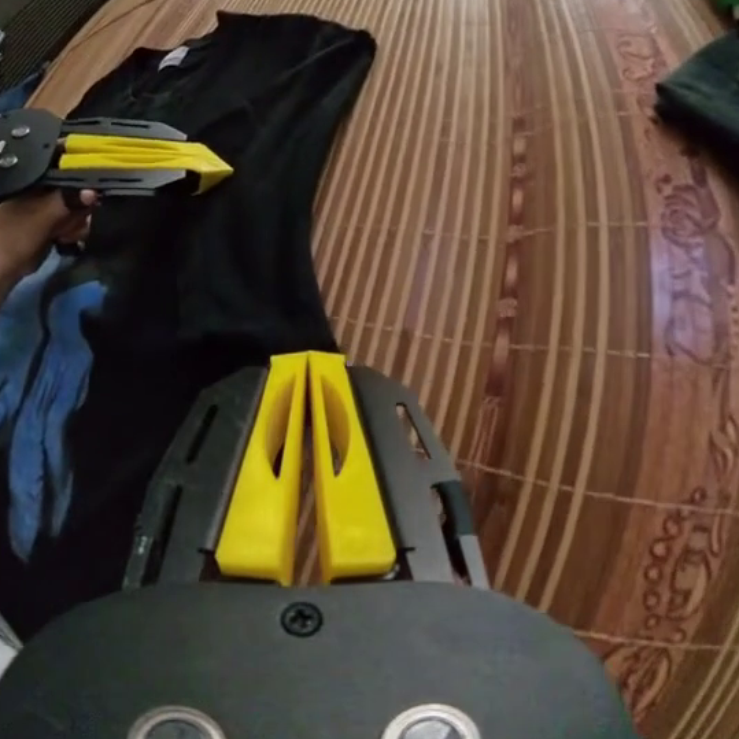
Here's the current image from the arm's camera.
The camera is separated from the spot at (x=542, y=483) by 0.25 meters.
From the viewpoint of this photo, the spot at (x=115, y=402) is 0.41 meters away.
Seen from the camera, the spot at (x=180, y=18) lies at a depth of 0.65 meters.
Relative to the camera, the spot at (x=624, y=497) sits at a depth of 0.23 meters.
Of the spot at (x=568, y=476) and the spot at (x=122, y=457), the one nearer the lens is the spot at (x=568, y=476).
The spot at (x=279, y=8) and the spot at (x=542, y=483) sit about 0.86 meters from each other.
